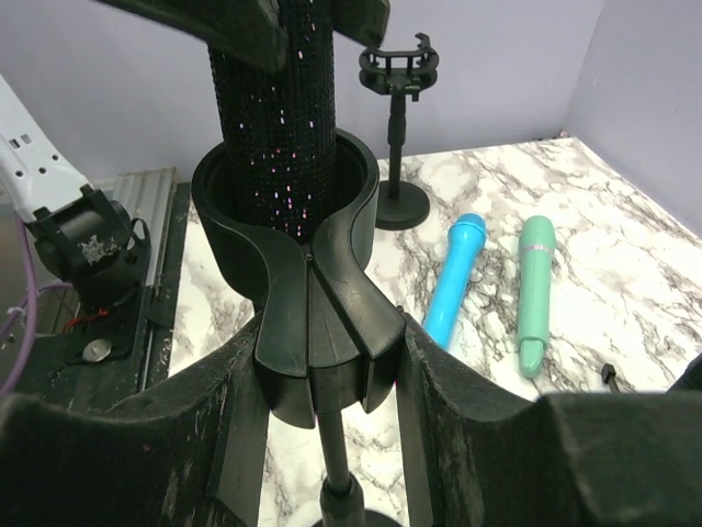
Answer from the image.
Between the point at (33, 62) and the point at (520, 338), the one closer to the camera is the point at (520, 338).
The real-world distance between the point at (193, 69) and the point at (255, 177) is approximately 0.606m.
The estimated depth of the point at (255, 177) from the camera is 0.139m.
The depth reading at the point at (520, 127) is 0.836m.
